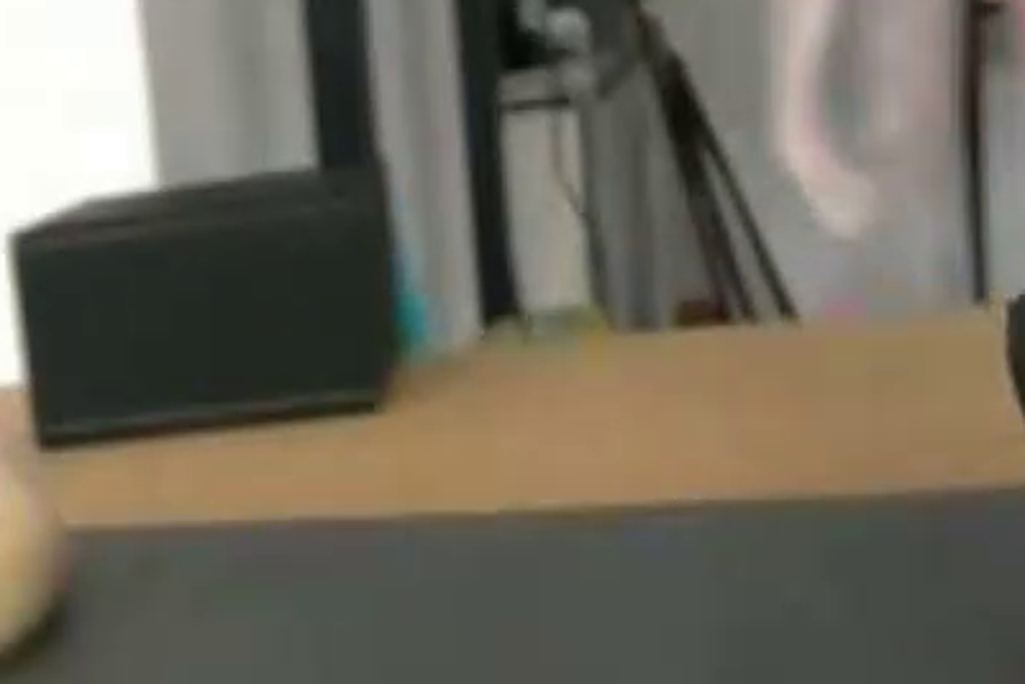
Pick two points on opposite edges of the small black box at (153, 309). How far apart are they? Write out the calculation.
Actual size ~ 21.2 cm
Edges: (22, 325), (394, 282)
Size in pixels = sqrt((394 - 22)**2 + (325 - 282)**2) = 374 px
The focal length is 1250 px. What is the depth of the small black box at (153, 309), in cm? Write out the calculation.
Distance = focal length * actual size / size in pixels = 1250 * 21.2 / 374 = 70.9 cm
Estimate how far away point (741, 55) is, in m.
2.815
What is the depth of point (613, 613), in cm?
42.7
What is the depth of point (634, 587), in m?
0.443
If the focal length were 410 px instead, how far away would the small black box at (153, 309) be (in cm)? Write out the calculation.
Distance = focal length * actual size / size in pixels = 410 * 21.2 / 374 = 23.2 cm
